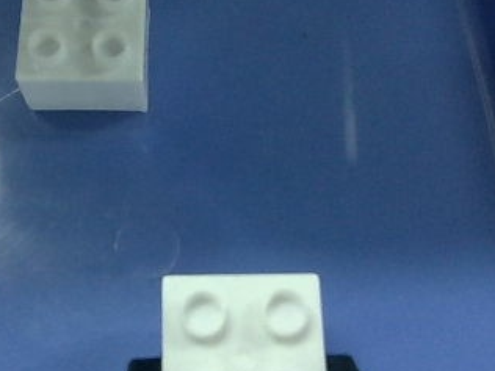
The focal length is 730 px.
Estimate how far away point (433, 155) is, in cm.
19.4
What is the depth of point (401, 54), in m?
0.205
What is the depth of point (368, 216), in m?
0.188
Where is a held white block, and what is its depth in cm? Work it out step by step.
Location: (243, 357)
Endpoints: (161, 360), (324, 358)
Apparent span = √((324 − 161)² + (360 − 358)²) = 163 px
Actual span ≈ 3.1 cm
Distance from the camera = focal length × actual span ÷ apparent span = 730 × 3.1 ÷ 163 = 13.9 cm
